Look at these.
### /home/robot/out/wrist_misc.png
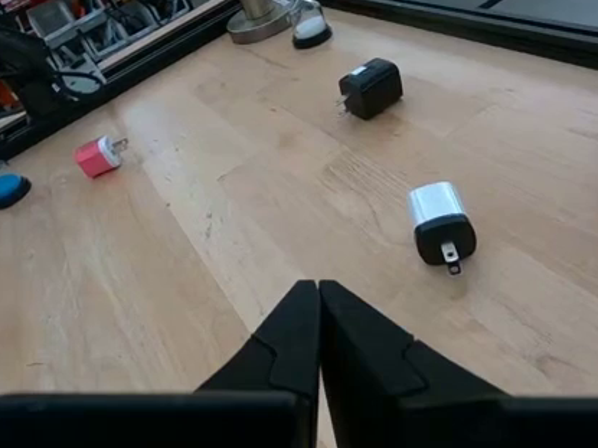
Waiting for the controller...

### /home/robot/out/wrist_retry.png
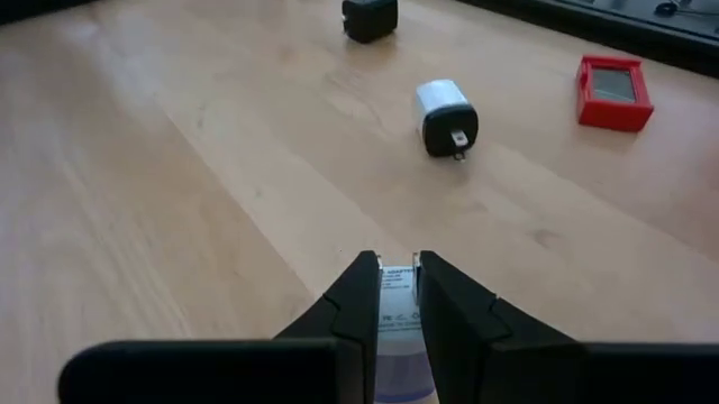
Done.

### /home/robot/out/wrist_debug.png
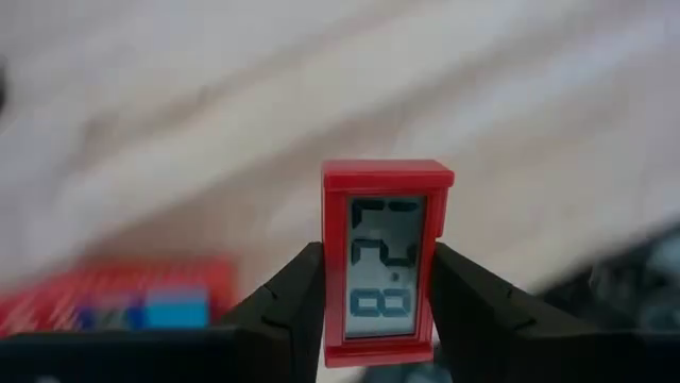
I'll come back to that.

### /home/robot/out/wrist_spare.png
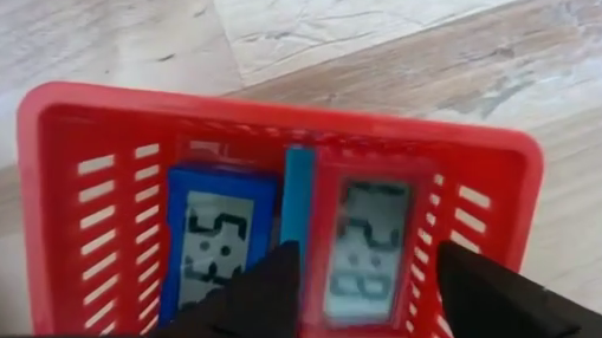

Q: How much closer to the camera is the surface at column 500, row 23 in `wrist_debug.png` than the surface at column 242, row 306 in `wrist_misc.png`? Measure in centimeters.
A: 8.6 cm.
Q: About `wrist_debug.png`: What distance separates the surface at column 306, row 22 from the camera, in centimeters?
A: 18.2 cm.
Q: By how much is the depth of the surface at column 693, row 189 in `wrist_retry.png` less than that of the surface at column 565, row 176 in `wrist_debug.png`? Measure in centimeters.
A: 5.4 cm.
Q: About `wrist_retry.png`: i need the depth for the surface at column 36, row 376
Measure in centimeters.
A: 13.8 cm.
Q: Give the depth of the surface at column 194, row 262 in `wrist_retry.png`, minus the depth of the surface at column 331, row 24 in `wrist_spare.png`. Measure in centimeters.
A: 3.6 cm.
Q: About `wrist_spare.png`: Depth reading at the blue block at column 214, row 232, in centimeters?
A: 12.4 cm.
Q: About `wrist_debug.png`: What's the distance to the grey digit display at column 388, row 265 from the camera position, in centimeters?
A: 9.9 cm.
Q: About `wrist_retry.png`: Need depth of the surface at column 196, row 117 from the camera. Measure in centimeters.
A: 25.6 cm.
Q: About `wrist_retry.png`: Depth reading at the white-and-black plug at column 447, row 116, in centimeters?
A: 19.1 cm.
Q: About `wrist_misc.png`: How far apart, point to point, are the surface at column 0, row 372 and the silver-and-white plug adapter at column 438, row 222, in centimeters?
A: 30.0 cm.
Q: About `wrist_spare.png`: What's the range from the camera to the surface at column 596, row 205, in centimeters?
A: 14.5 cm.
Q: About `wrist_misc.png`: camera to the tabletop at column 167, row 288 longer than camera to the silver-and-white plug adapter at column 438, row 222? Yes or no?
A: Yes.
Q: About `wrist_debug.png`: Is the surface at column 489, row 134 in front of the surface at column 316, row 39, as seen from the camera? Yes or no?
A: No.
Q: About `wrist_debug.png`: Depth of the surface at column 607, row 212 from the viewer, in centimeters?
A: 25.0 cm.
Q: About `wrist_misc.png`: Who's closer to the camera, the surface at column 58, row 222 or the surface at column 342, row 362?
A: The surface at column 342, row 362.
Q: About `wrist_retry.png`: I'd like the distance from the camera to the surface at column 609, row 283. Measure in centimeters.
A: 14.9 cm.
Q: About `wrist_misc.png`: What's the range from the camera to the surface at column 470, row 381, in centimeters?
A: 6.3 cm.
